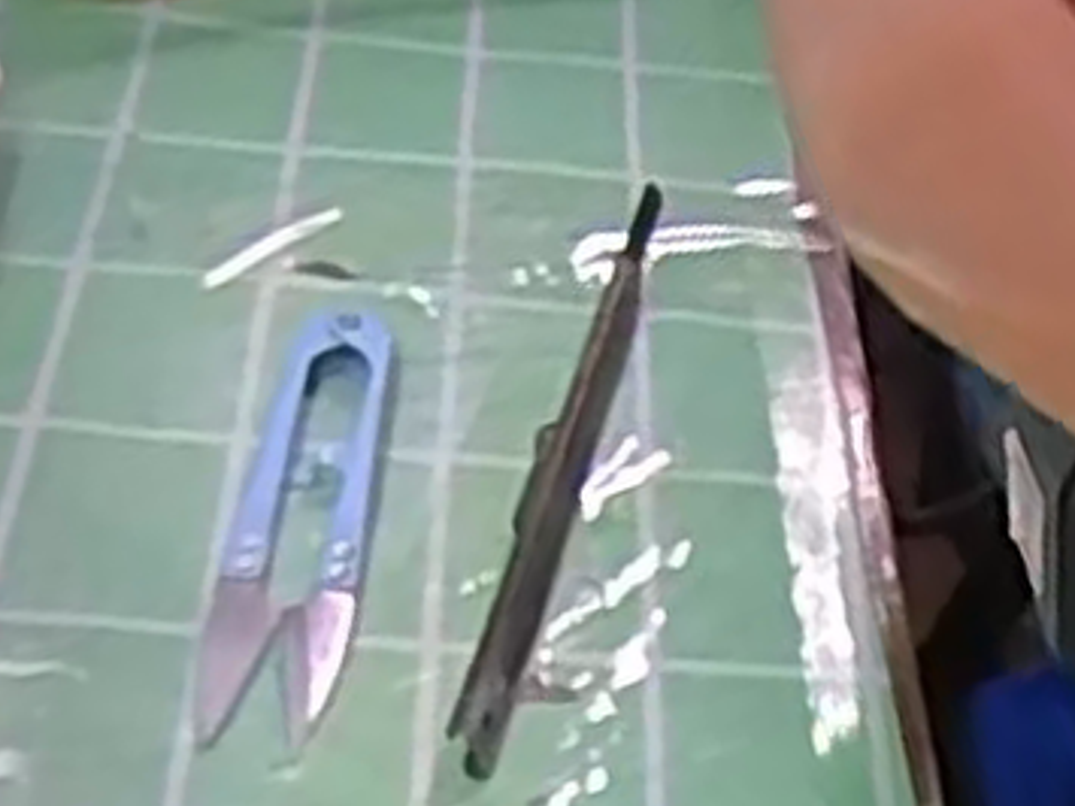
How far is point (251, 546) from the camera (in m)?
0.372
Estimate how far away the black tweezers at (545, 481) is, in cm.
39.7
